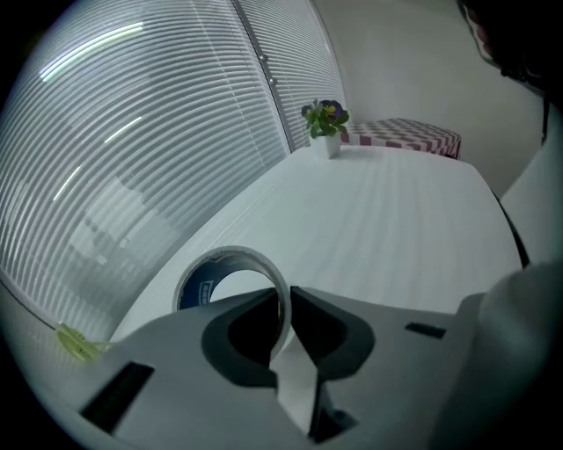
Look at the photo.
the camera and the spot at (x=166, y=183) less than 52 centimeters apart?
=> Yes
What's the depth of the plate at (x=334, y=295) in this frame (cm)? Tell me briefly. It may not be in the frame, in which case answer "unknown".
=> unknown
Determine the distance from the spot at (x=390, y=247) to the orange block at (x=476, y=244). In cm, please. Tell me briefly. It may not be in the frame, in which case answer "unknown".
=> unknown
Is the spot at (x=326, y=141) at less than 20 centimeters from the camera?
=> No
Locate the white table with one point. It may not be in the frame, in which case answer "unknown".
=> (x=396, y=219)
